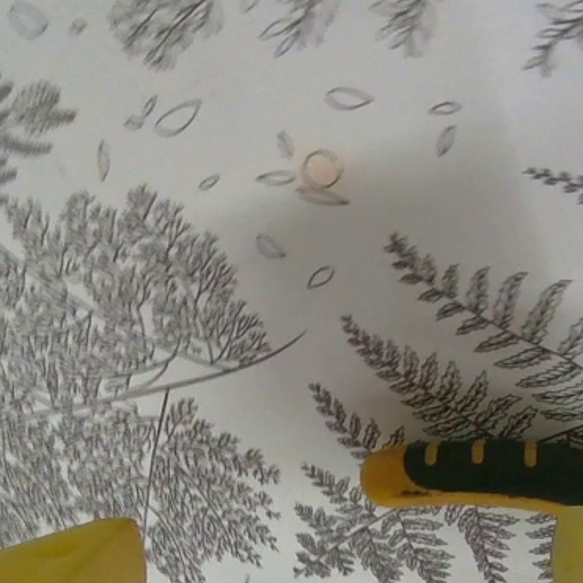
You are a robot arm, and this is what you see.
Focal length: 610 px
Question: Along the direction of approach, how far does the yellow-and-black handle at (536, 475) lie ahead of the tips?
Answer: Approx. 0.020 meters

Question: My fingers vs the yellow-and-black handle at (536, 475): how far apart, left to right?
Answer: 0.035 meters to the right

